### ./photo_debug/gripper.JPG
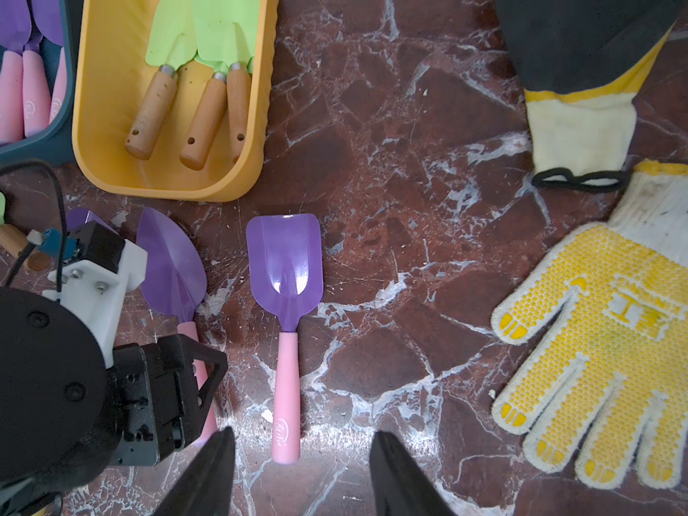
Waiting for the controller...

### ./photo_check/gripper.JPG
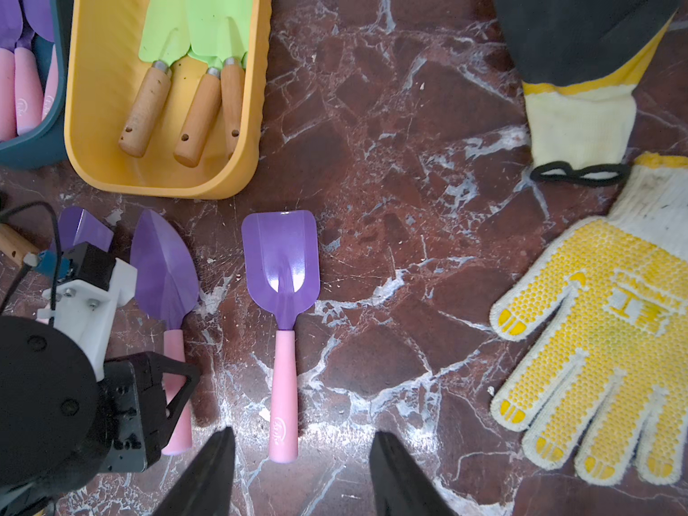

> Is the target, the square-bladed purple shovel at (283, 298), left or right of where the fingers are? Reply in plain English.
Left, that's it.
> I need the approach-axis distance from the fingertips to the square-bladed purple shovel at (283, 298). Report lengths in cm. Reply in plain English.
I'd say 17.8 cm.
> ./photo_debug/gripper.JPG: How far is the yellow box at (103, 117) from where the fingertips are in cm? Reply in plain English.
About 31.9 cm from the yellow box at (103, 117).
